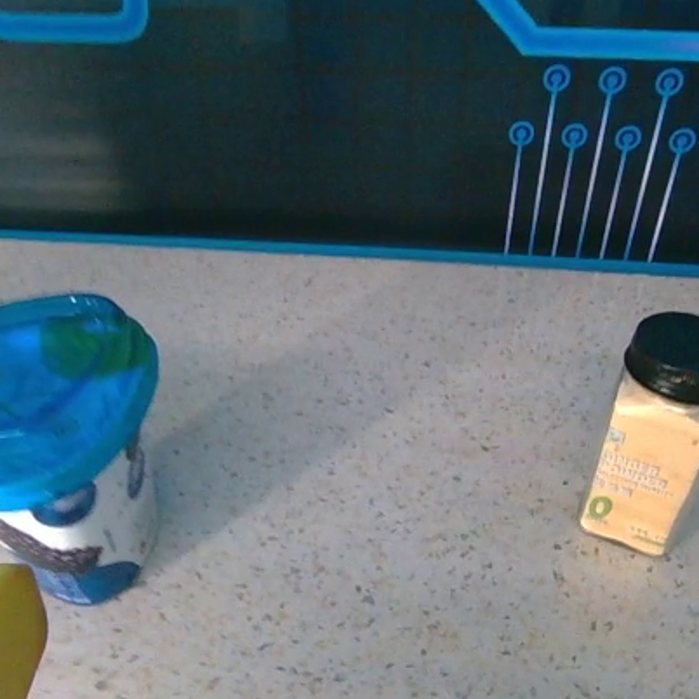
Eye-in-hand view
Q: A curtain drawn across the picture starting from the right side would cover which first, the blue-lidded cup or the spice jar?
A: The spice jar.
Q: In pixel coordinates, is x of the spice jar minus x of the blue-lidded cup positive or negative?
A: Positive.
